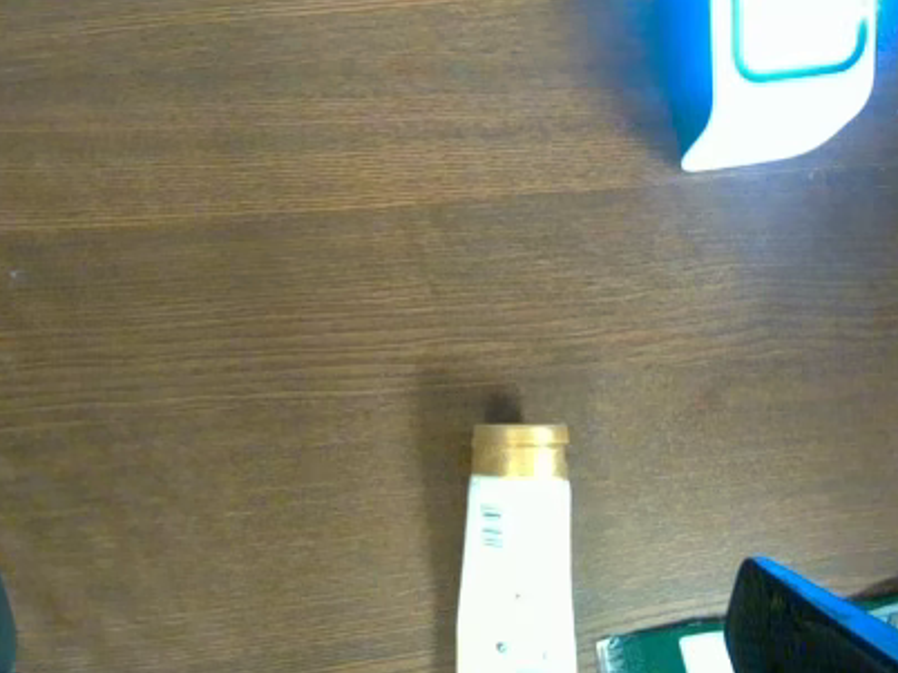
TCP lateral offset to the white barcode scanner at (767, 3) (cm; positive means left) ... -19.4
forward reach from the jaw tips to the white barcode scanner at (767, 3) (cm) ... 32.6
